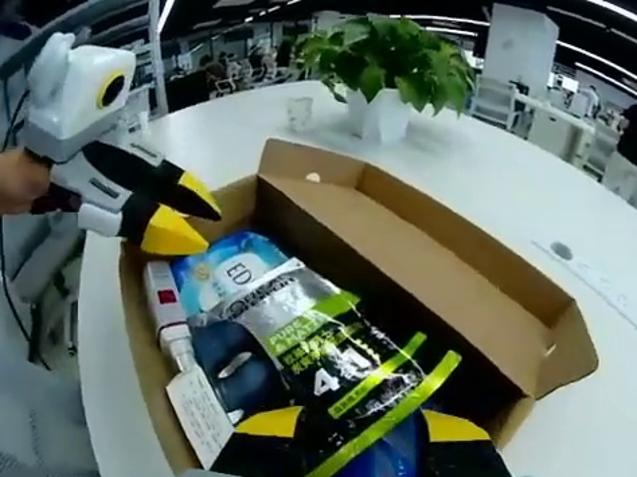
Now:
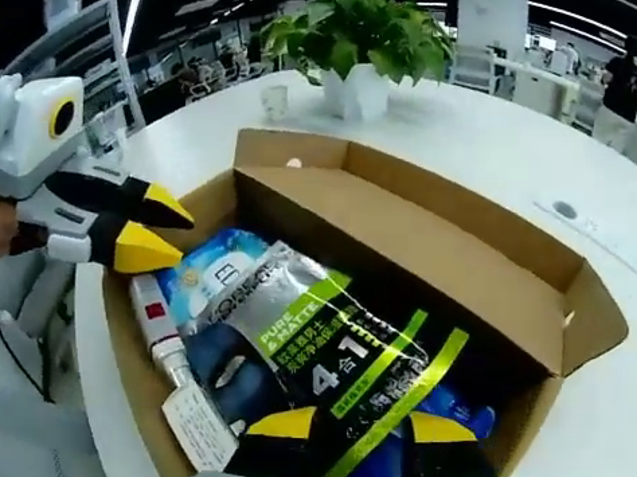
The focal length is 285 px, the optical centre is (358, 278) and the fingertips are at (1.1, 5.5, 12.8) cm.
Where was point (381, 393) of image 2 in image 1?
[376, 400]
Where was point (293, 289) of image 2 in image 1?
[305, 301]
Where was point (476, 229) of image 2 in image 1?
[473, 260]
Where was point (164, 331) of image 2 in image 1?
[173, 317]
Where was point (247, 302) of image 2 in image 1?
[260, 306]
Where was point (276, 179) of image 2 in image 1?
[295, 190]
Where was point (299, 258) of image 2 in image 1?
[312, 275]
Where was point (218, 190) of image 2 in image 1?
[240, 192]
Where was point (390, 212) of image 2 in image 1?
[396, 235]
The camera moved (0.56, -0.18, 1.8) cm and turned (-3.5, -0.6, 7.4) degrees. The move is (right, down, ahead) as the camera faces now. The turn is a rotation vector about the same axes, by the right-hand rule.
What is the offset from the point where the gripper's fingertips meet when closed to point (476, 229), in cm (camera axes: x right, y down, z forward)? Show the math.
Same point in image 1: (473, 260)
Lens distortion: small
Without the rotation = (473, 260) rotated by (3.5, 0.6, -7.4) degrees = (473, 227)
Shift in x = 473 - 476 = -3 px, too small to triangulate
Depth by eye ~ 25.5 cm
Right of the camera ~ 11.3 cm
Down from the camera ~ -4.8 cm
Offset = (right, down, depth) - fingertips = (11.3, -4.8, 25.5) - (1.1, 5.5, 12.8) = (10.2, -10.3, 12.7) cm
Between the fingers? no
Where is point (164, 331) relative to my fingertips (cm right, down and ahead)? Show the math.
Same point in image 1: (173, 317)
Lens distortion: too large to triangulate
Depth by eye ~ 16.5 cm
Right of the camera ~ -13.8 cm
Down from the camera ~ 3.7 cm
Offset = (right, down, depth) - fingertips = (-13.8, 3.7, 16.5) - (1.1, 5.5, 12.8) = (-14.9, -1.8, 3.7) cm
Between the fingers? no
